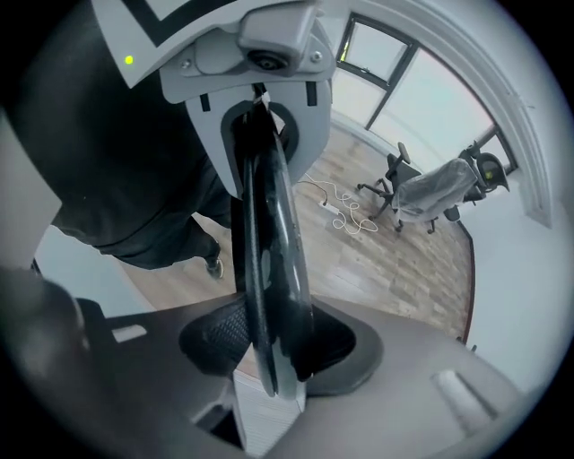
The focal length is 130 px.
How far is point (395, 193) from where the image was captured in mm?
983

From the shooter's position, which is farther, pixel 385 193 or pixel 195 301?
pixel 385 193

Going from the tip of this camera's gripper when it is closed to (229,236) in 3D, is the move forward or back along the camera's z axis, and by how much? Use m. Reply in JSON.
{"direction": "forward", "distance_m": 0.956}

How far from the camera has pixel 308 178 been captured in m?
1.392

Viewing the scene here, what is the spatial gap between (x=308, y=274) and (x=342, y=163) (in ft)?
4.648

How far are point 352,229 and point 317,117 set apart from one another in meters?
1.374

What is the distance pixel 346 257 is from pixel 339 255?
0.077 meters

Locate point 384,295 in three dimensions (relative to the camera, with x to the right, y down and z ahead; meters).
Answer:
(1.009, 0.683, 1.068)

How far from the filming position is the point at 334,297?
1015mm

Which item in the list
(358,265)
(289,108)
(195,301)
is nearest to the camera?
(289,108)

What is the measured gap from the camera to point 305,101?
70 mm

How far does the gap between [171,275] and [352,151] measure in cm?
256.9

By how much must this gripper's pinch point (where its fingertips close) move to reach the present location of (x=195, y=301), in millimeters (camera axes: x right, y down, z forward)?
(-639, 517, 741)

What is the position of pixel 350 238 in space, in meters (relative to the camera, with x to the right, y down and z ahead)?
(0.660, 0.114, 1.228)

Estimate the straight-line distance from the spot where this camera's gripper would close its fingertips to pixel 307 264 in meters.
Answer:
1.032

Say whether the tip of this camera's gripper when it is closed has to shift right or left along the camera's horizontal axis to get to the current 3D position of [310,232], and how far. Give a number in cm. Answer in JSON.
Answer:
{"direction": "right", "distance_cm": 26.2}

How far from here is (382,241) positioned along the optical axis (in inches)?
50.28

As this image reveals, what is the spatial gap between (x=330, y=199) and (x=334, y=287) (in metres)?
0.845

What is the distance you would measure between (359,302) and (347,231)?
0.667 metres

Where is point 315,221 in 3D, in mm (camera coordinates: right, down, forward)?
(307, -40, 1227)

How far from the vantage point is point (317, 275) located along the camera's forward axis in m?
1.060

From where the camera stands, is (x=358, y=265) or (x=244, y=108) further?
(x=358, y=265)

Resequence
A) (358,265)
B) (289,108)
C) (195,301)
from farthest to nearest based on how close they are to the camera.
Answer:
(358,265) → (195,301) → (289,108)

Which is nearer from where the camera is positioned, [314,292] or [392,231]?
[314,292]

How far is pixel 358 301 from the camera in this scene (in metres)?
1.022

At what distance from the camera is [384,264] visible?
3.884 ft

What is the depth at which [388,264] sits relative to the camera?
1191mm
